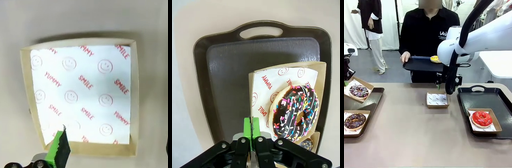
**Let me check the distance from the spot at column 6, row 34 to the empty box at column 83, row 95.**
137 millimeters

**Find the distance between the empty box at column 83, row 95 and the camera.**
232 millimeters

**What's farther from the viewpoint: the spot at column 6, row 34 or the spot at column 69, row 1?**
the spot at column 6, row 34

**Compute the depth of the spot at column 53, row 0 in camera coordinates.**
203 millimeters

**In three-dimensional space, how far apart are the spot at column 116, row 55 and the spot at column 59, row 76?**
76 millimeters

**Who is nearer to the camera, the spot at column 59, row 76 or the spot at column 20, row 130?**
the spot at column 59, row 76

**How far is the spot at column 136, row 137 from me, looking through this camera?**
219 millimeters

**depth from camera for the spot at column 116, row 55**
201 millimeters

